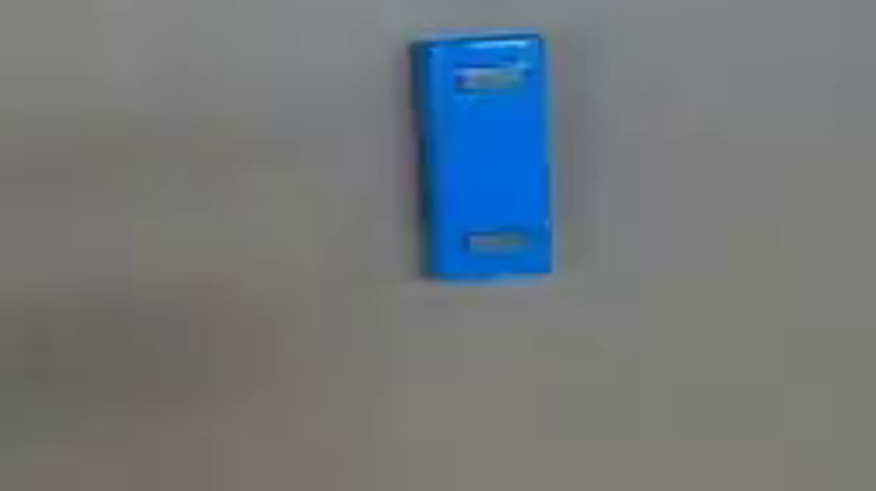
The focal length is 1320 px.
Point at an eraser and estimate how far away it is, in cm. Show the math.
Pixel: (482, 151)
Edges: (481, 35), (486, 281)
Size in the image = √((486 - 481)² + (281 - 35)²) = 246 px
Real size ≈ 10.9 cm
Depth = focal length × real size / size in the image = 1320 × 10.9 / 246 = 58.5 cm
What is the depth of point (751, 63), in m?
0.607
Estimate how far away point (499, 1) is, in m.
0.601
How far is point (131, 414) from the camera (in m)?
0.619
